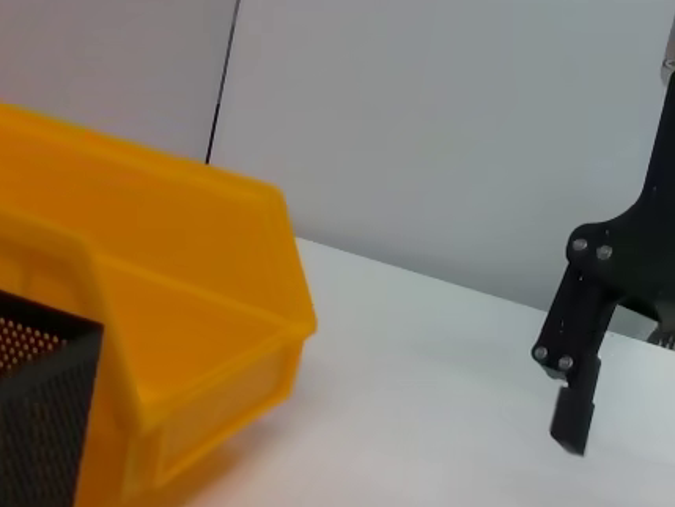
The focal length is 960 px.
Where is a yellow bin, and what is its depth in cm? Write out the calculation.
Position in the image: (159, 323)
Opposite edges: (96, 132), (214, 473)
Size in the image = √((214 - 96)² + (473 - 132)²) = 361 px
True size ≈ 18.0 cm
Distance = focal length × true size / size in the image = 960 × 18.0 / 361 = 47.9 cm
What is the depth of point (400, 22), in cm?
78.9
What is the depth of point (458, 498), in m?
0.46
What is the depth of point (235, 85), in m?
0.82
